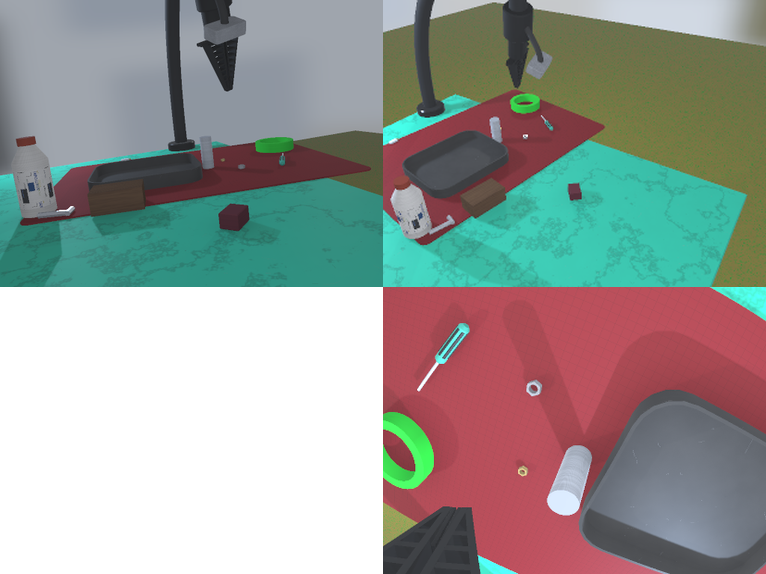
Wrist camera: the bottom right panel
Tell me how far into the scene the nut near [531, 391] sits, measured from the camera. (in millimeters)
289 millimetres, roughly.
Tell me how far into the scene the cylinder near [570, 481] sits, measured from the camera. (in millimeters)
256 millimetres, roughly.
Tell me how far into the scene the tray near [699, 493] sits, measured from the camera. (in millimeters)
307 millimetres, roughly.
